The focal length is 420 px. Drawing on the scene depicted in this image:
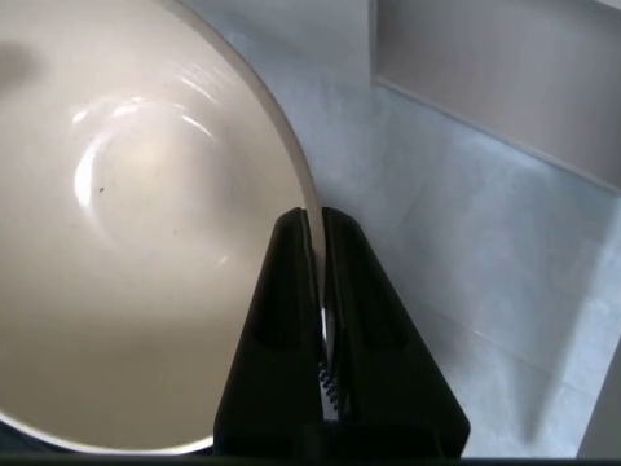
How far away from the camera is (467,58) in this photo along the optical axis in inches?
19.72

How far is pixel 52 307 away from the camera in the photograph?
6.07 inches

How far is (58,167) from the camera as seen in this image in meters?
0.15

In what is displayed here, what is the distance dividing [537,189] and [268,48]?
447mm

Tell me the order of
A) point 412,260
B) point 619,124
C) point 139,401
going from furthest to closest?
point 412,260 → point 619,124 → point 139,401

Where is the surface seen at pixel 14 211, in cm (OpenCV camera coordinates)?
(-10.9, -0.8, 15.0)

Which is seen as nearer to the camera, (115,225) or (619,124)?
(115,225)

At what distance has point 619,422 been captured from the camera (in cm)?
45.2

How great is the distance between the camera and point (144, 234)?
0.529ft

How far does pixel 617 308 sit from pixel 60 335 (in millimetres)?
671

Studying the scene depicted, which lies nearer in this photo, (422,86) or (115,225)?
(115,225)

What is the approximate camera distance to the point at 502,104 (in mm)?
499

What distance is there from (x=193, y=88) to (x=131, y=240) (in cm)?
6.5

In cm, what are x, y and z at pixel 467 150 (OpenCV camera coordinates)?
(22.3, -11.7, 62.1)

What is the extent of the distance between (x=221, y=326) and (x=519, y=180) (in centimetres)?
57.3

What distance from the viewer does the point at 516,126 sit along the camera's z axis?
1.636 ft

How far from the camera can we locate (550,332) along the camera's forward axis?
0.61 meters

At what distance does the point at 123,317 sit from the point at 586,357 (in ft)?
2.10

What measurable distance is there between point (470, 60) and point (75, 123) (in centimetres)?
47.0

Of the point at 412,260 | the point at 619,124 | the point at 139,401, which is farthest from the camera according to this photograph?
the point at 412,260

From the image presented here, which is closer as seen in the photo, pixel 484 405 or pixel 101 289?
pixel 101 289

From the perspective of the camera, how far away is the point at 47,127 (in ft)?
0.48

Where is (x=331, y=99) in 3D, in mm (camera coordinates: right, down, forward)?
(32, -204, 651)
